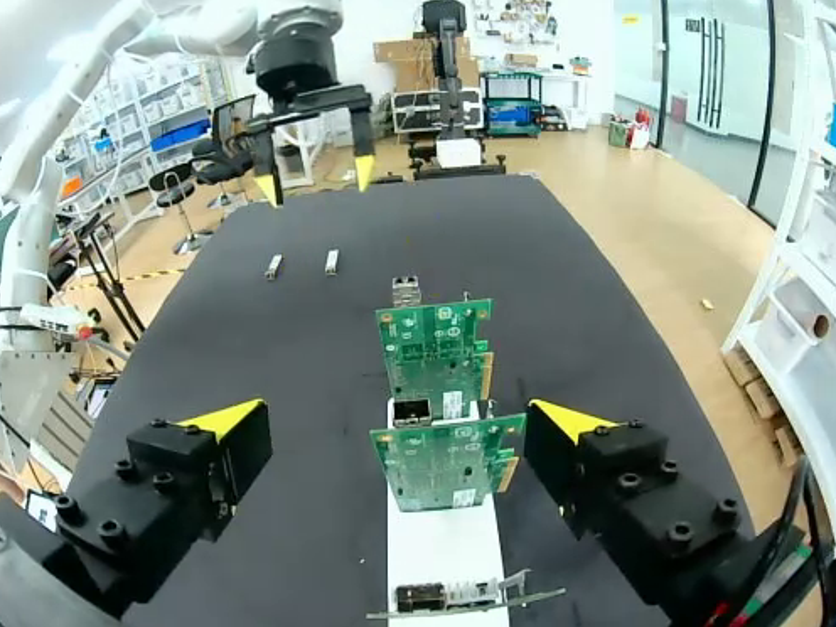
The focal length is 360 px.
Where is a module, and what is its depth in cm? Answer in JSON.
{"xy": [439, 364], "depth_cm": 22.2}
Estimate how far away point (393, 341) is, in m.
0.207
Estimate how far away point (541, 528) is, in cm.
20.2
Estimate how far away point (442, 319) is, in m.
0.198
